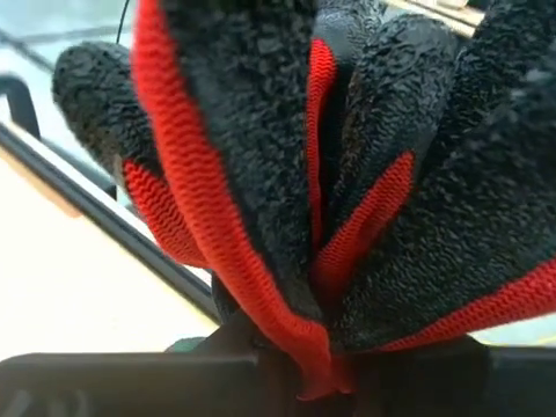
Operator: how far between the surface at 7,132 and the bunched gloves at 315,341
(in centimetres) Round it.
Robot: 60
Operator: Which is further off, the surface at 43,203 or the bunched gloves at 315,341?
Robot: surface at 43,203
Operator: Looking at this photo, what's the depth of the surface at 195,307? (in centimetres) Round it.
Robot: 39
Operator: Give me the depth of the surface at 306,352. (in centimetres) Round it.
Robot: 7
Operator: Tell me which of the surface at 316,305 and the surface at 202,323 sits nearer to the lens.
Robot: surface at 316,305
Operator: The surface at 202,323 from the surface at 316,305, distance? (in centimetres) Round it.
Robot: 34
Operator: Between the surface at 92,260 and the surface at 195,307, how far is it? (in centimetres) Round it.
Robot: 13
